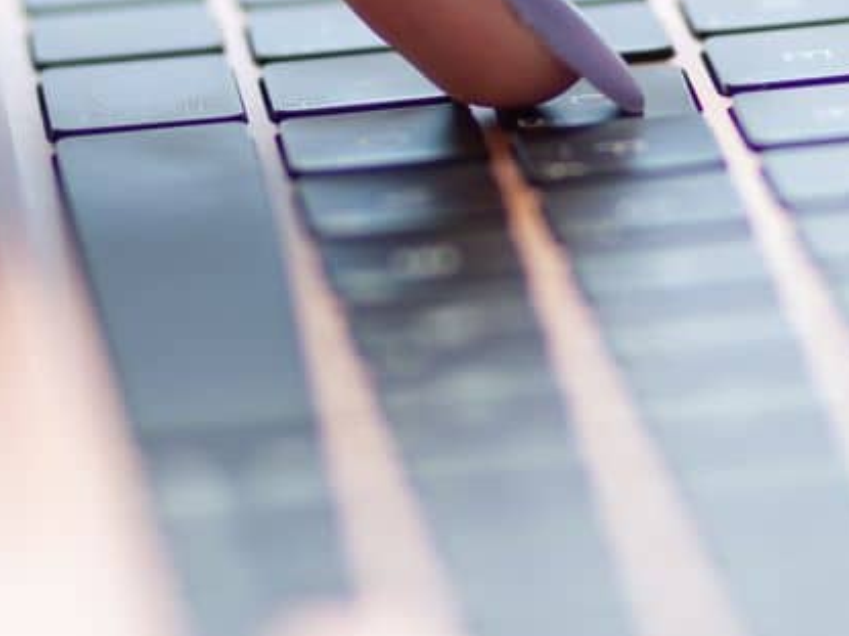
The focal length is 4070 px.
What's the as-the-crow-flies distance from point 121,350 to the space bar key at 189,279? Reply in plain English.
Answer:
About 0.015 m, straight-line.
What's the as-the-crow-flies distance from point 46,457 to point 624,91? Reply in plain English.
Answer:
About 0.093 m, straight-line.
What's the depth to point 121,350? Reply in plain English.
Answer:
About 0.416 m.
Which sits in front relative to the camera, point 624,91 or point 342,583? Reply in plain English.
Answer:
That's point 342,583.
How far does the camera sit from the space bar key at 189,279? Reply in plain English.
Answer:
0.429 m.
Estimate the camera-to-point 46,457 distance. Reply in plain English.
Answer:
Roughly 0.400 m.
